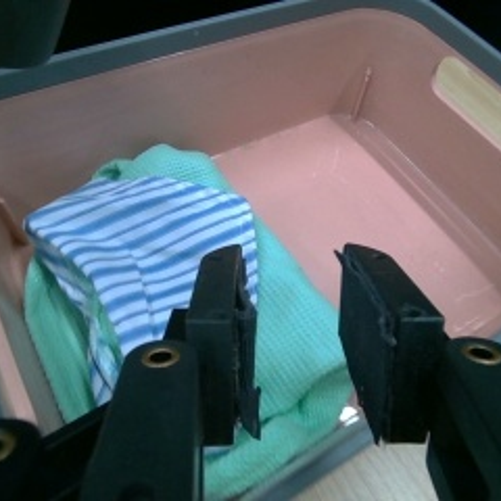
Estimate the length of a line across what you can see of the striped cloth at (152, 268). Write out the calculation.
Actual size ≈ 9.1 cm
Edges: (71, 302), (252, 227)
Apparent size = sqrt((252 - 71)^2 + (302 - 227)^2) = 196 px
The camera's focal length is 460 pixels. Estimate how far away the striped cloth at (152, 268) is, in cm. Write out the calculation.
Distance = focal length * actual size / apparent size = 460 * 9.1 / 196 = 21.4 cm
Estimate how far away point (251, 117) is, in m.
0.285
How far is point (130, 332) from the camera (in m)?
0.191
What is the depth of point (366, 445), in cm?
12.2
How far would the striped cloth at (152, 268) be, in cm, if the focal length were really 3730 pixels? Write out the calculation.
Distance = focal length * actual size / apparent size = 3730 * 9.1 / 196 = 173.2 cm
